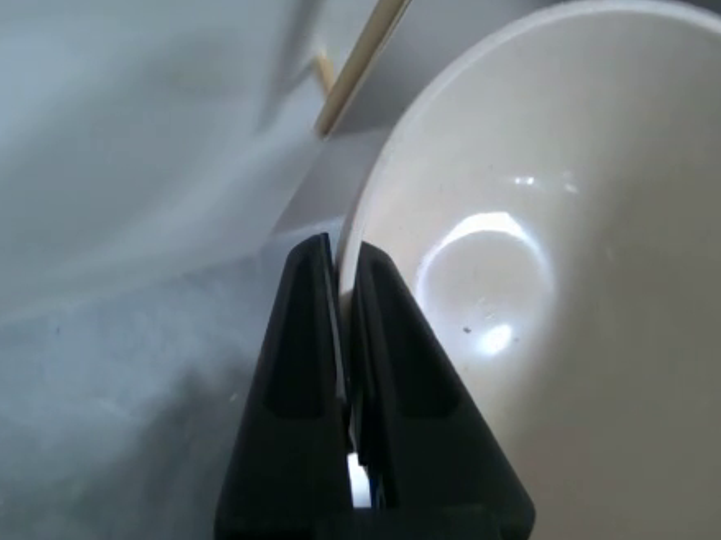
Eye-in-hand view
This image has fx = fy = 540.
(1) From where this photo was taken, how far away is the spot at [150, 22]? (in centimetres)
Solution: The camera is 22.4 cm from the spot at [150, 22].
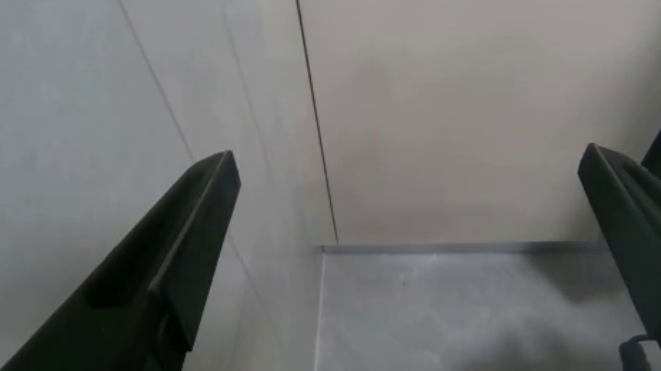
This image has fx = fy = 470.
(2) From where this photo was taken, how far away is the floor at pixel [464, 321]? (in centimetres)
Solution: The camera is 74.8 cm from the floor at pixel [464, 321].
